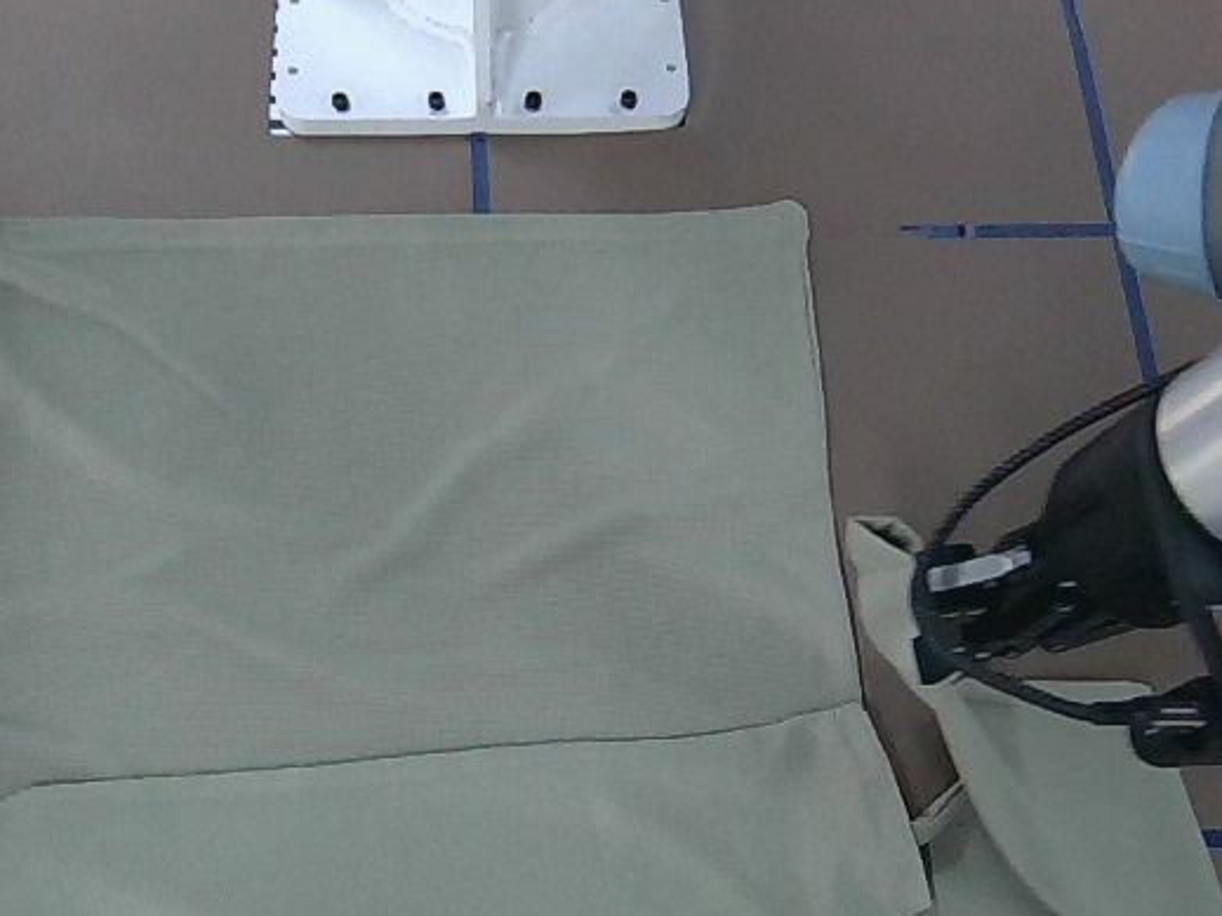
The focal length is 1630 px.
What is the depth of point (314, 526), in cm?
90.3
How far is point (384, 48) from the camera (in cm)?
103.5
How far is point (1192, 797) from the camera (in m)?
0.86
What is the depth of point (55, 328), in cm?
95.9
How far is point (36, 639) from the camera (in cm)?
87.3
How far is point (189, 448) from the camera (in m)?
0.93
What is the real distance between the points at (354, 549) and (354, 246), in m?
0.21
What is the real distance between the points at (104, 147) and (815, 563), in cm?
51.8
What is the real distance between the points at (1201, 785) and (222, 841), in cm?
51.6
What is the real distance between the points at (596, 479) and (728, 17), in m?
0.36
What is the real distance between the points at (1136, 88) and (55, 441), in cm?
72.6
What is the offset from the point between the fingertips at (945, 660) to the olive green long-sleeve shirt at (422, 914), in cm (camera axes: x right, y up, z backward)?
-24.1, -12.8, -9.9
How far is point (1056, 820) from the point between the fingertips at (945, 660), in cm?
17.5
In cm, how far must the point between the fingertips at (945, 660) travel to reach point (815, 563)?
19.9
